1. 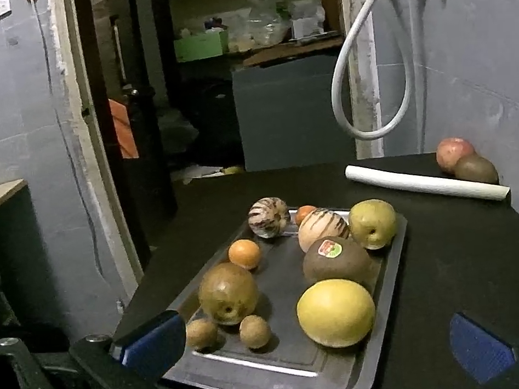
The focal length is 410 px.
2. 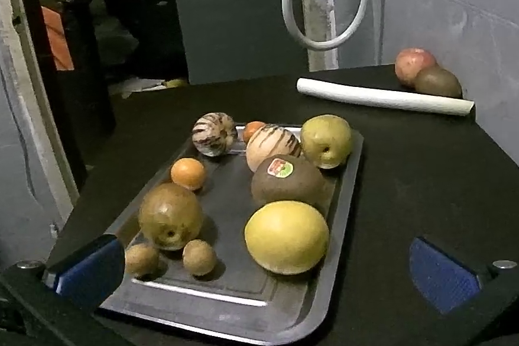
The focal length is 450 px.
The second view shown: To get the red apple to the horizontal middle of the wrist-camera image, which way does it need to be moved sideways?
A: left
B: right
A
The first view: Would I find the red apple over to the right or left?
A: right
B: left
A
